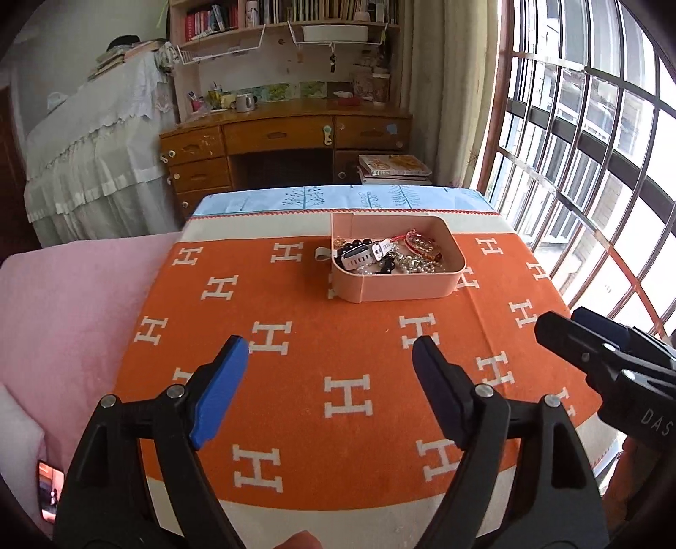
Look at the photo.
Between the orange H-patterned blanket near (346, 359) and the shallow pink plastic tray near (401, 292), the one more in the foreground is the orange H-patterned blanket.
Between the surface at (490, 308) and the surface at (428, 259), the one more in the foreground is the surface at (490, 308).
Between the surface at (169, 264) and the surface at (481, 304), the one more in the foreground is the surface at (481, 304).
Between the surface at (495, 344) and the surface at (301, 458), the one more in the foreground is the surface at (301, 458).
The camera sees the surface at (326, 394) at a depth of 0.237 metres.
